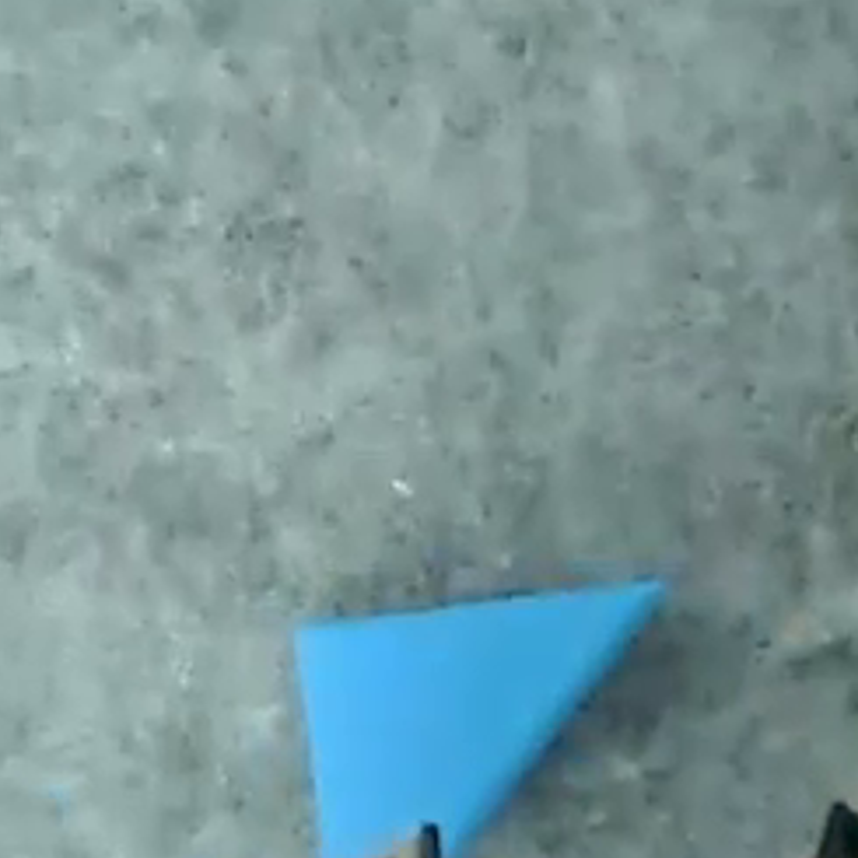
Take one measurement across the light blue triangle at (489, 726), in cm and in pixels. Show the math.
True span ≈ 1.8 cm
Edge pixels: (474, 603), (500, 804)
Apparent span = √((500 − 474)² + (804 − 603)²) = 203 px
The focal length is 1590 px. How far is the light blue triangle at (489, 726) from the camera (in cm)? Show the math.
Distance from the camera = focal length × true span / apparent span = 1590 × 1.8 / 203 = 14.1 cm
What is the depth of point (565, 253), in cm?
14.9
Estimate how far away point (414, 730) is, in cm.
14.0
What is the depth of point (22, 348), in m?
0.147
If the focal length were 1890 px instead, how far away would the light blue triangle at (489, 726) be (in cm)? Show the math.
Distance from the camera = focal length × true span / apparent span = 1890 × 1.8 / 203 = 16.8 cm
